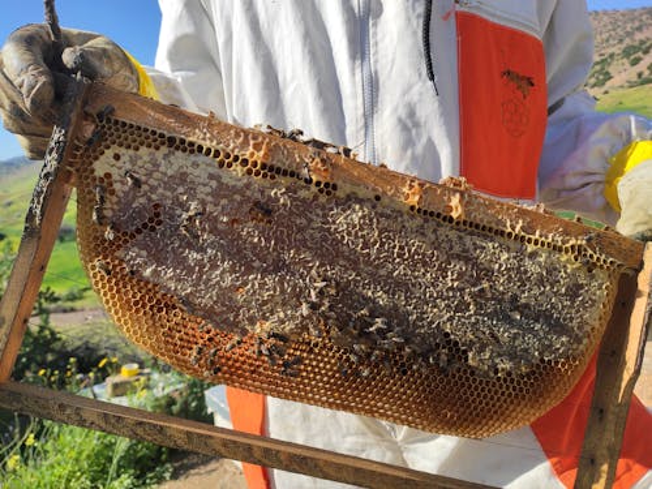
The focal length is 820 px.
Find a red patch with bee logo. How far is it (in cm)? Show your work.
Pixel: (500, 106)
Endpoints: (493, 22), (509, 197)
Size in the image = √((509 - 493)² + (197 - 22)²) = 176 px
Actual size ≈ 18.0 cm
Distance from the camera = focal length · actual size / size in the image = 820 · 18.0 / 176 = 83.9 cm
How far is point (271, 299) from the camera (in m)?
0.68
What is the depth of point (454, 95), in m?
0.82
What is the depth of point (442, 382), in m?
0.71
